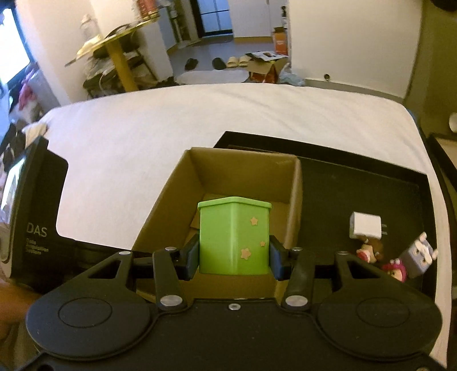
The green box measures 0.040 m across.
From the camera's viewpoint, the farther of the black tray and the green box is the black tray.
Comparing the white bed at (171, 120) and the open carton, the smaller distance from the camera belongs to the open carton.
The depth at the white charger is 0.256 m.
